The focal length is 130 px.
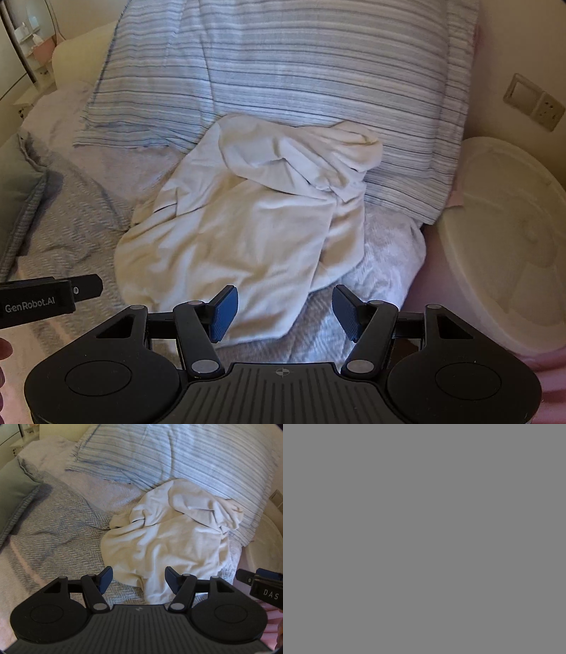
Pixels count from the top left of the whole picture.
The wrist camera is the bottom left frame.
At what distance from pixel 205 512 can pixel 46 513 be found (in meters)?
0.448

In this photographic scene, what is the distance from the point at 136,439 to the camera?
277 millimetres

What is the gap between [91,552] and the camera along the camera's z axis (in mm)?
304

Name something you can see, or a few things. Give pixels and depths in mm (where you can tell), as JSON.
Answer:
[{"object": "grey herringbone blanket", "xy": [53, 530], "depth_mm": 311}, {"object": "grey-green pillow", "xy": [12, 491]}, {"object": "crumpled white garment", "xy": [164, 537], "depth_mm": 302}, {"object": "blue-striped pillow", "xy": [177, 454], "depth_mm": 271}]

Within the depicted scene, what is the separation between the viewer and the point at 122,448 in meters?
0.296

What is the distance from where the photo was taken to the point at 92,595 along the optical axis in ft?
0.230

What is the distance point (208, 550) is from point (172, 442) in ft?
0.931

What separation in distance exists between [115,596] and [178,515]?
246mm

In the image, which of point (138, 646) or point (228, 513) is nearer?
point (138, 646)

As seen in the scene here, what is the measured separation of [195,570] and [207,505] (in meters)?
0.159

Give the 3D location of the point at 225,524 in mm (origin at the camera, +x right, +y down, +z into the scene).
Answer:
(227, -41, 291)

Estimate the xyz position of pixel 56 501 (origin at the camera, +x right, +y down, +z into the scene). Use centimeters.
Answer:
(-24.8, -11.6, 33.2)

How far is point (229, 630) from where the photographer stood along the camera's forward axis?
0.117 ft

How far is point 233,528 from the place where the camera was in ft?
0.944

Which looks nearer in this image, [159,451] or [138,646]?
[138,646]

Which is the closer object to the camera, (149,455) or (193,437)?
(193,437)

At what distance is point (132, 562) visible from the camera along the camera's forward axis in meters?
0.279

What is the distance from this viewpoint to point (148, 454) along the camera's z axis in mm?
295
